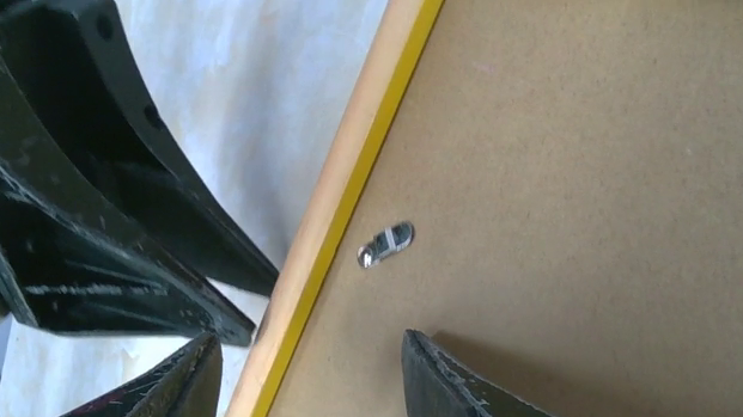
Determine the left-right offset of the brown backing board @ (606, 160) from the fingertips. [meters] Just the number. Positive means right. 0.070
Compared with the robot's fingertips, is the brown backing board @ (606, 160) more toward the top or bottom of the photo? top
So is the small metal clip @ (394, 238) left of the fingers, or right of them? right
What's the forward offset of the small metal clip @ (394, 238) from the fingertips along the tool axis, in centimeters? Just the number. 3.2
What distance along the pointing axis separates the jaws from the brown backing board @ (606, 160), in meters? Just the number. 0.017
